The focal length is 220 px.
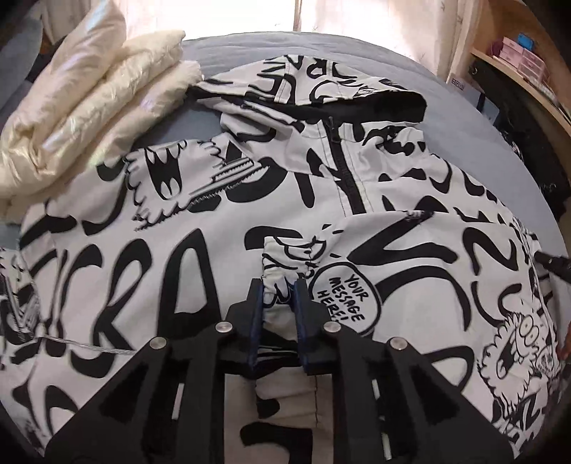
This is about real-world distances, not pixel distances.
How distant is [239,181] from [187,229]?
5.9cm

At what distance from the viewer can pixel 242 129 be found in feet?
0.698

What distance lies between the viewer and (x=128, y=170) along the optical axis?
162 millimetres

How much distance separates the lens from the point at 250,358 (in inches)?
2.71

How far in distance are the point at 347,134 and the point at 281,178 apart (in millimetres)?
103

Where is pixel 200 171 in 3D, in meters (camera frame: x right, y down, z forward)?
(-0.071, -0.051, 0.181)

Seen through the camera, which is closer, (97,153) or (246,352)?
(246,352)

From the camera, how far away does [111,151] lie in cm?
16.0

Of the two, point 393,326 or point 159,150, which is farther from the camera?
point 159,150

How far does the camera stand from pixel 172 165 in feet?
0.583

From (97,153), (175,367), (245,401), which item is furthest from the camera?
(97,153)

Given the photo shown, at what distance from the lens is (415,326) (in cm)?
12.0

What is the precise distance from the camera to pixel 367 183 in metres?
0.192

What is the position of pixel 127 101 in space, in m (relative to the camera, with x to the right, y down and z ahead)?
(-0.172, -0.143, 0.171)

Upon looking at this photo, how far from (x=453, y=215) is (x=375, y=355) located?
0.193m

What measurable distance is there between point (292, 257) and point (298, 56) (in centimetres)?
36.7

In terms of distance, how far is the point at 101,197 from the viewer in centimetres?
14.7
